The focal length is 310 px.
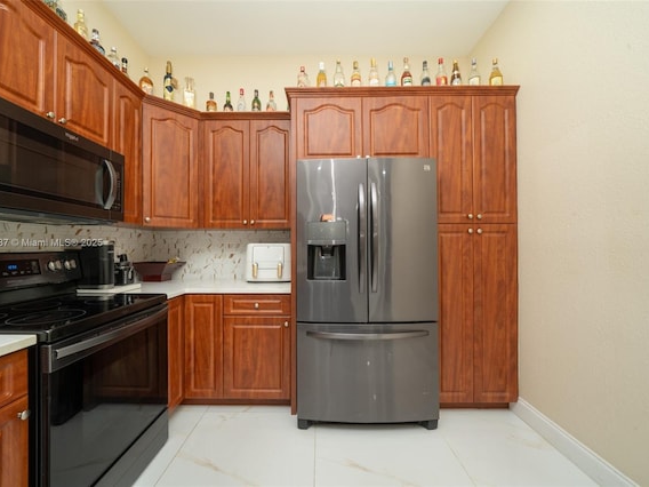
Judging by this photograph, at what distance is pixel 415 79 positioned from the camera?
2.89 m

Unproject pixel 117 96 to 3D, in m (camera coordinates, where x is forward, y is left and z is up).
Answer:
(1.96, 1.33, 0.94)

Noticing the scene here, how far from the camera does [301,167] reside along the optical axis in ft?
6.52

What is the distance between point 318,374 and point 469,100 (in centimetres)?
213

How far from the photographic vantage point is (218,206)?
2.54 meters

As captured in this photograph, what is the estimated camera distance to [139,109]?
2.21m

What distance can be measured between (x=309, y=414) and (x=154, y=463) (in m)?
0.87

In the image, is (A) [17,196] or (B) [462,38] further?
(B) [462,38]

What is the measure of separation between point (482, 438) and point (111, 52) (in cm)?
346

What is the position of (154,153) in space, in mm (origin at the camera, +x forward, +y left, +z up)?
(2260, 1256, 663)

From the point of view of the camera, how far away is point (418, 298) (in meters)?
1.97

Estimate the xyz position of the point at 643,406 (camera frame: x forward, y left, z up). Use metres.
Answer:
(1.32, -1.36, -0.69)

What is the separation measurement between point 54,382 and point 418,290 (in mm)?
1798

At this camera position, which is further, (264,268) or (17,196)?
(264,268)

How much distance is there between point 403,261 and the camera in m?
1.96

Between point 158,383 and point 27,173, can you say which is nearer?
point 27,173

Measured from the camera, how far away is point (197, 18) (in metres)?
2.39

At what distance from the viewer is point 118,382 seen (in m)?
1.41

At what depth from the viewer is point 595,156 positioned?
5.08ft

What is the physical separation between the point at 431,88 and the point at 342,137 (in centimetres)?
70

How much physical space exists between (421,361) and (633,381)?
3.17ft

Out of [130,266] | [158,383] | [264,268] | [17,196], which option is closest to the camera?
[17,196]

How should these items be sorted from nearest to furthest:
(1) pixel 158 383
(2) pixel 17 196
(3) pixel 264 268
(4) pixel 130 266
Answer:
(2) pixel 17 196 → (1) pixel 158 383 → (4) pixel 130 266 → (3) pixel 264 268
